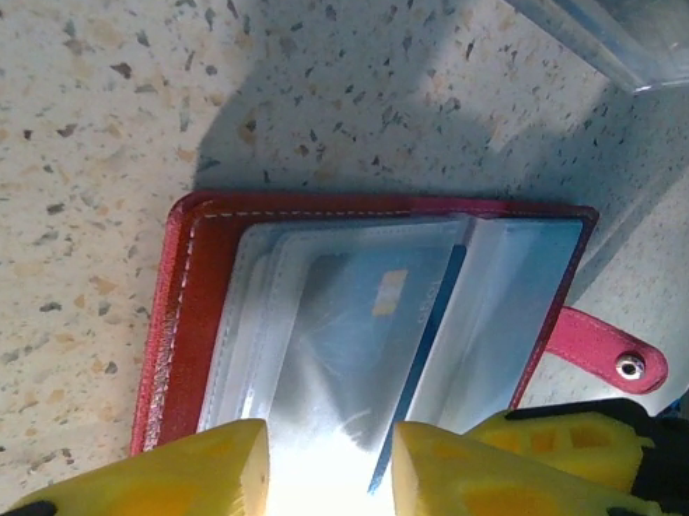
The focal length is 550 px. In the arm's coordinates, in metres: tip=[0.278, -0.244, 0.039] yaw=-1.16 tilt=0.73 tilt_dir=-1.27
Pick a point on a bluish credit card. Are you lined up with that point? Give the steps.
Bluish credit card: at (364, 320)
Where the gripper would land if lowered straight down: (261, 384)
Offset right in the image: about 0.027 m
Offset up in the image: about 0.002 m
Image right, in the arm's axes = (cos(yaw), sin(yaw)) = (cos(-1.16), sin(-1.16)) = (0.399, -0.917)
Image up, in the arm's axes = (-sin(yaw), cos(yaw)) = (0.917, 0.399)
Move = offset right * image right + offset up * image up = 0.027 * (0.399, -0.917) + 0.002 * (0.917, 0.399) = (0.013, -0.024) m
New position = tip + move = (0.278, -0.244) + (0.013, -0.024) = (0.291, -0.268) m
Distance to move = sqrt(0.013^2 + (-0.024)^2) = 0.027 m
Lined up (within 0.02 m)? 0.027 >= 0.02, so no
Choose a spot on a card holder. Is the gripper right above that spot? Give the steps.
Card holder: at (189, 313)
Where the gripper would land if lowered straight down: (261, 384)
Offset right in the image: about -0.011 m
Offset up in the image: about 0.021 m
Image right, in the arm's axes = (cos(yaw), sin(yaw)) = (cos(-1.16), sin(-1.16)) = (0.399, -0.917)
Image up, in the arm's axes = (-sin(yaw), cos(yaw)) = (0.917, 0.399)
Move = offset right * image right + offset up * image up = -0.011 * (0.399, -0.917) + 0.021 * (0.917, 0.399) = (0.015, 0.018) m
New position = tip + move = (0.278, -0.244) + (0.015, 0.018) = (0.293, -0.226) m
Distance to move = sqrt(0.015^2 + 0.018^2) = 0.023 m
Lined up (within 0.02 m)? 0.023 >= 0.02, so no
